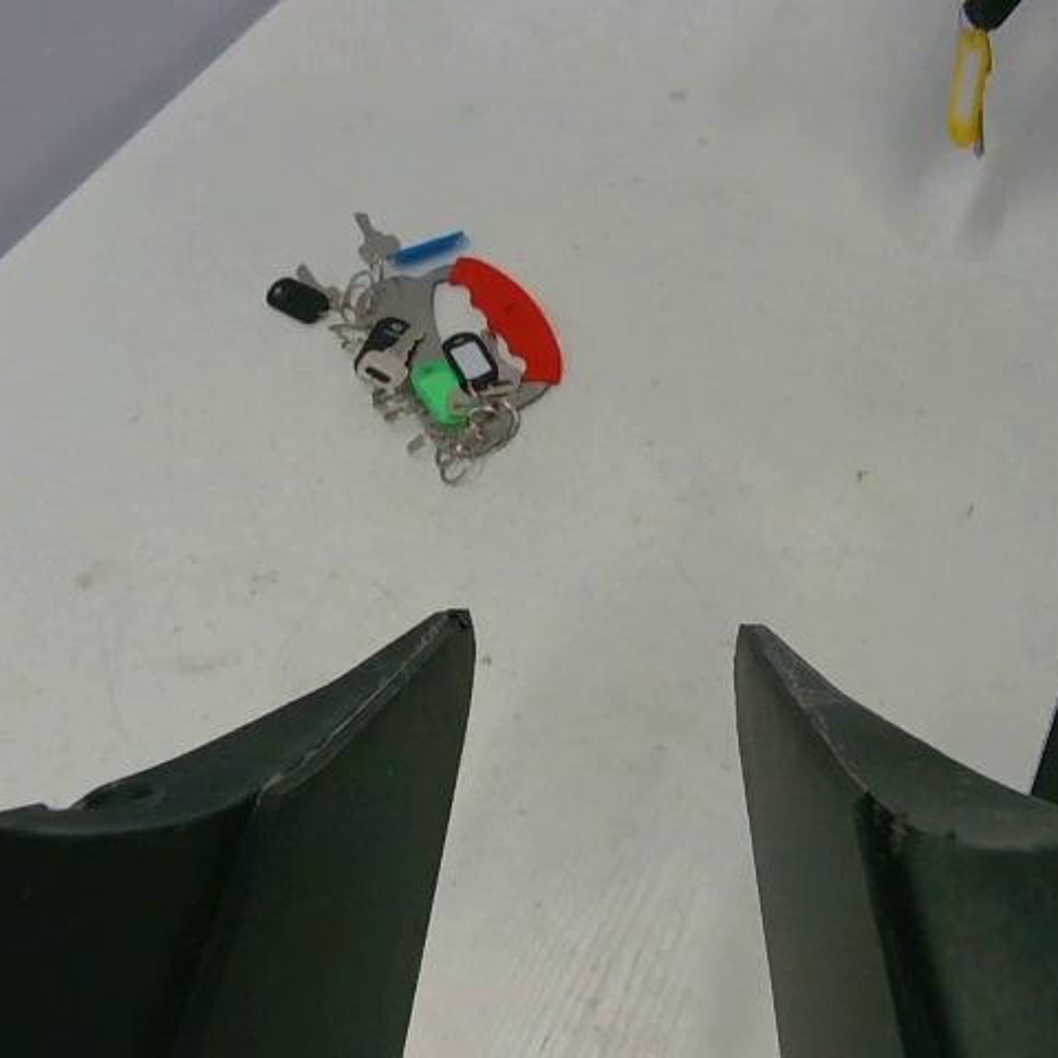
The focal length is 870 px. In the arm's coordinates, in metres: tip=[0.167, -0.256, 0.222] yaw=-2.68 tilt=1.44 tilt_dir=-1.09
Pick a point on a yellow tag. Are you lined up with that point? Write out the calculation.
Yellow tag: at (973, 45)
Spot straight below the gripper: (701, 874)
Offset right in the picture ~ 0.136 m
Offset up in the picture ~ 0.311 m
Picture right, in the arm's axes = (cos(yaw), sin(yaw)) = (cos(-2.68), sin(-2.68)) = (-0.895, -0.445)
Picture up, in the arm's axes = (-sin(yaw), cos(yaw)) = (0.445, -0.895)
Move = offset right * picture right + offset up * picture up = 0.136 * (-0.895, -0.445) + 0.311 * (0.445, -0.895) = (0.017, -0.339) m
New position = tip + move = (0.167, -0.256) + (0.017, -0.339) = (0.184, -0.595) m
Length of the move = sqrt(0.017**2 + (-0.339)**2) = 0.339 m
Lined up (within 0.02 m)? 0.339 >= 0.02, so no
